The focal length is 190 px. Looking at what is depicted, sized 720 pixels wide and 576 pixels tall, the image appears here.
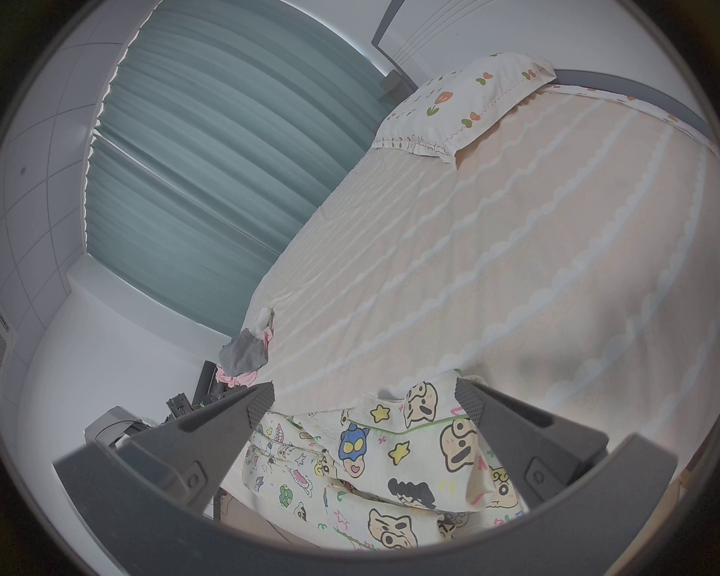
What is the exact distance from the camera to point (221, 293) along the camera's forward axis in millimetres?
1904

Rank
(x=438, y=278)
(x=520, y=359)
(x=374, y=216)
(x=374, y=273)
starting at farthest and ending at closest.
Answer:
(x=374, y=216) → (x=374, y=273) → (x=438, y=278) → (x=520, y=359)

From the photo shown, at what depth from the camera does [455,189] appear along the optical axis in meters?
0.294

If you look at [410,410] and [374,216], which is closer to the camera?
[410,410]

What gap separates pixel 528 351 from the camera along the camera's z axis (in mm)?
131

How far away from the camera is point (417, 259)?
29.2cm

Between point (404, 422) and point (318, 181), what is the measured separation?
5.169 ft

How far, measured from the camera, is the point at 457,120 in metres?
0.285

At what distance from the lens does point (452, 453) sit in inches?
3.96

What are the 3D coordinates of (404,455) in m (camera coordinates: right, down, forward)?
(0.037, 0.138, 0.128)

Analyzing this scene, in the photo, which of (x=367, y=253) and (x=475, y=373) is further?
(x=367, y=253)

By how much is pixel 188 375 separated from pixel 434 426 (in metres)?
2.878

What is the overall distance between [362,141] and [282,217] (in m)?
0.874

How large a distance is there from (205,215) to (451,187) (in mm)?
1882

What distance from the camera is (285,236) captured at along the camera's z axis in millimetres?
1617

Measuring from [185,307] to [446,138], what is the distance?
113.90 inches

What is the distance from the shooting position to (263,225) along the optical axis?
1.519 metres

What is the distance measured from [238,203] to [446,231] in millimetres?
1676

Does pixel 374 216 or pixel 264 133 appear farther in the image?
pixel 264 133

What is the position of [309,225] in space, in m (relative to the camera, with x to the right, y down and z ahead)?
(-0.311, -0.394, 1.153)

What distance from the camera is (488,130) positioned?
289 mm

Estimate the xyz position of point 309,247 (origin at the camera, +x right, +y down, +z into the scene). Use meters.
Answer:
(-0.228, -0.185, 0.852)

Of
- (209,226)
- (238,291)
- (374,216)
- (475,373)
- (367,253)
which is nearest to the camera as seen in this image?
(475,373)
